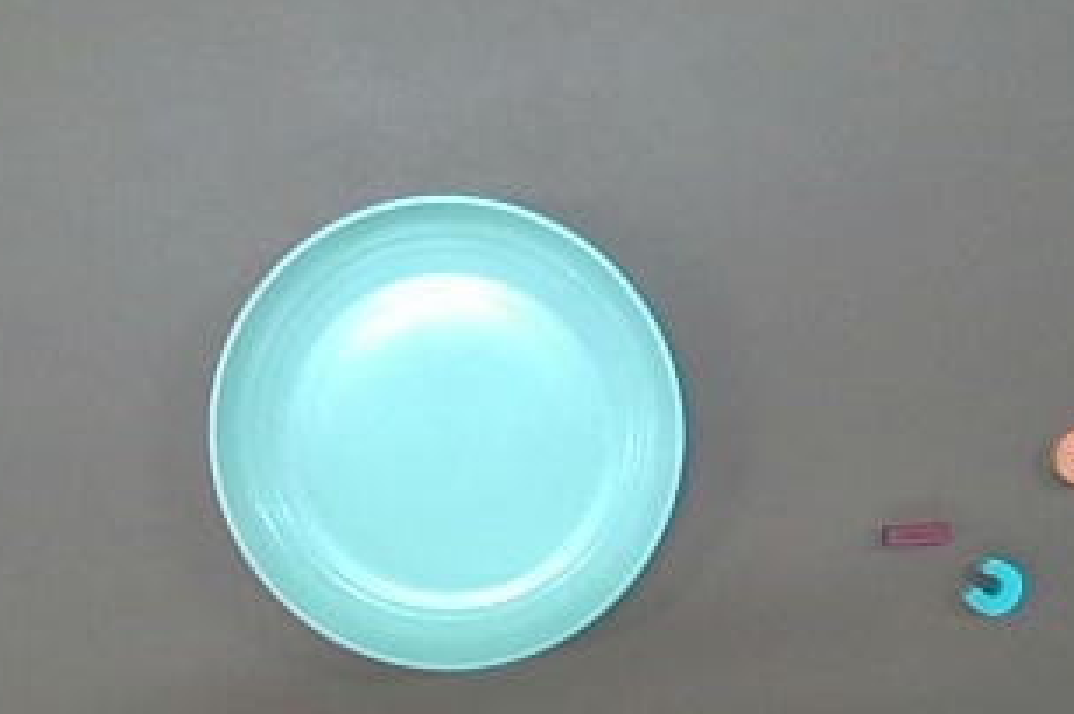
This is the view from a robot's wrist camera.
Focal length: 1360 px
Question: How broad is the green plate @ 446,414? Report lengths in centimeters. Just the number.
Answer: 19.7

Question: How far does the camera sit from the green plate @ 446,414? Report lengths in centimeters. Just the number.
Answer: 58.1

